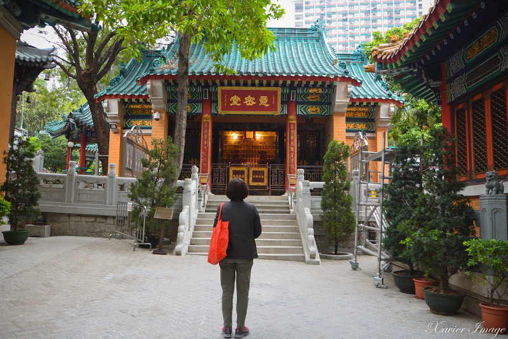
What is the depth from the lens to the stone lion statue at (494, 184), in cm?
473.0
